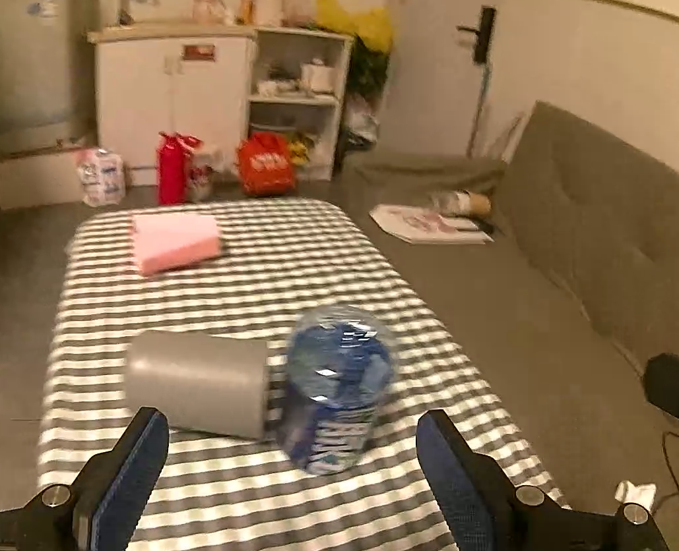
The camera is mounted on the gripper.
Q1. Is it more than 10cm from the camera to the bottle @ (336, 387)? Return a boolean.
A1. True

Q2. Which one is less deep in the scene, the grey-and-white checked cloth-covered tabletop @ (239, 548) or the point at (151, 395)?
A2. The grey-and-white checked cloth-covered tabletop @ (239, 548).

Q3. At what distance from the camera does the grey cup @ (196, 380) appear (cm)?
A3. 24.4cm.

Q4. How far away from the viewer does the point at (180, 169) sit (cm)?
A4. 148.6cm.

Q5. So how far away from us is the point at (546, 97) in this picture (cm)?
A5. 115.0cm.

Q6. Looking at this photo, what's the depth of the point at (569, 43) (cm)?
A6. 100.7cm.

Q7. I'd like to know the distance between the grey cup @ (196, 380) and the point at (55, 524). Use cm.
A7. 19.6cm.

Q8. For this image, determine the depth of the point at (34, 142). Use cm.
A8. 135.9cm.

